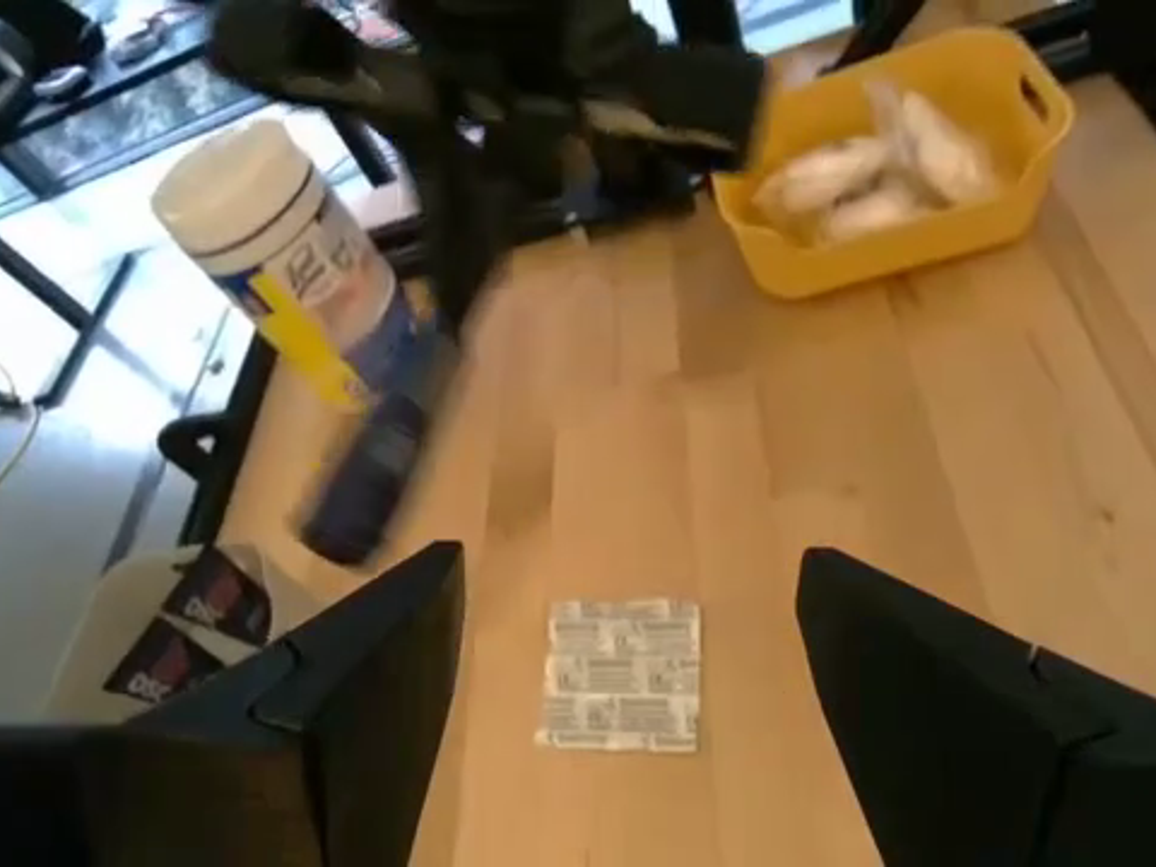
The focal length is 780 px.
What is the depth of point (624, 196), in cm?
64.8
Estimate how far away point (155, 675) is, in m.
0.443
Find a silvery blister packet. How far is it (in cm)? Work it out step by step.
Location: (622, 680)
Edge pixels: (544, 672), (698, 676)
Size in the image = sqrt((698 - 544)^2 + (676 - 672)^2) = 154 px
Actual size ≈ 8.8 cm
Depth = focal length * actual size / size in the image = 780 * 8.8 / 154 = 44.6 cm
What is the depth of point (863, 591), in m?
0.089
